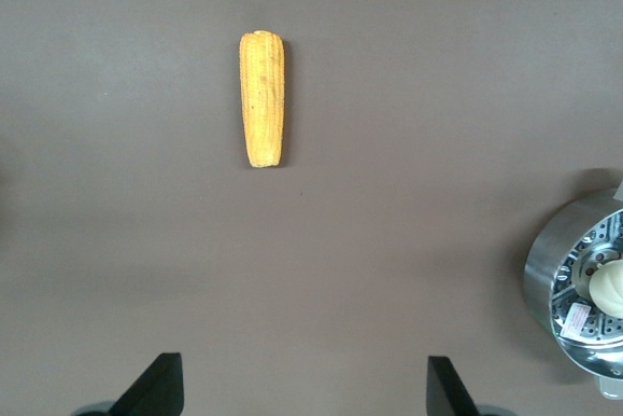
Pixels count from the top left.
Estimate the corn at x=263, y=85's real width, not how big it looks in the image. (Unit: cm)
4.7 centimeters

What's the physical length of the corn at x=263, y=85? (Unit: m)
0.153 meters

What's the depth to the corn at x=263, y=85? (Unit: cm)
47.7 centimeters

